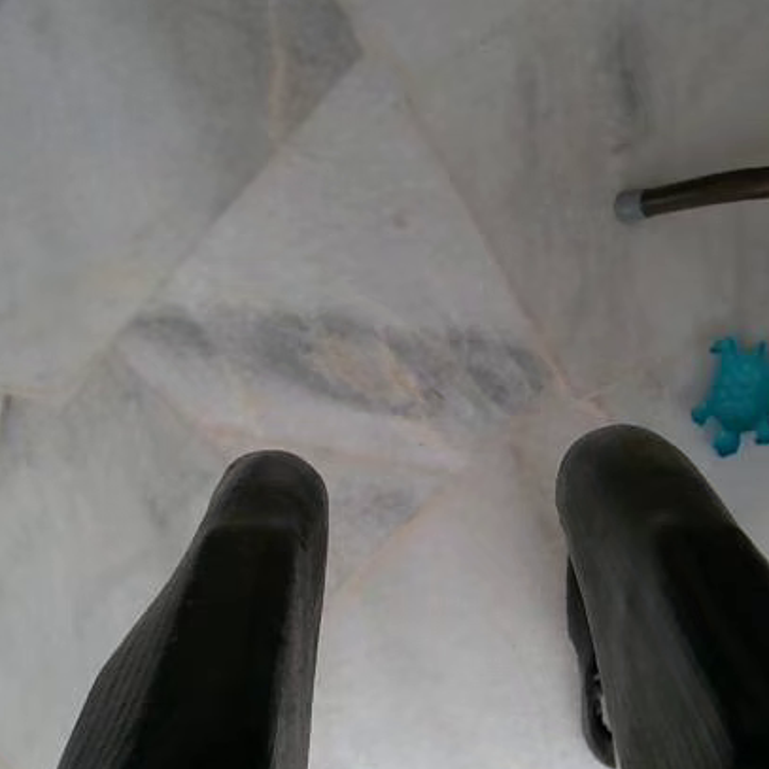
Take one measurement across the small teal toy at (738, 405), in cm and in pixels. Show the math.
True span ≈ 9.8 cm
Endpoints: (718, 454), (765, 342)
Apparent span = sqrt((765 - 718)^2 + (454 - 342)^2) = 121 px
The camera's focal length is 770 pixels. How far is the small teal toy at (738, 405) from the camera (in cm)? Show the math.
Distance = focal length * true span / apparent span = 770 * 9.8 / 121 = 62.4 cm
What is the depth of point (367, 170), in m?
0.705
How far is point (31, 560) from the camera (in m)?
0.767
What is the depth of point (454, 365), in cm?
68.6
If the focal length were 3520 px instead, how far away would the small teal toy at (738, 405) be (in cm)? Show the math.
Distance = focal length * true span / apparent span = 3520 * 9.8 / 121 = 285.1 cm
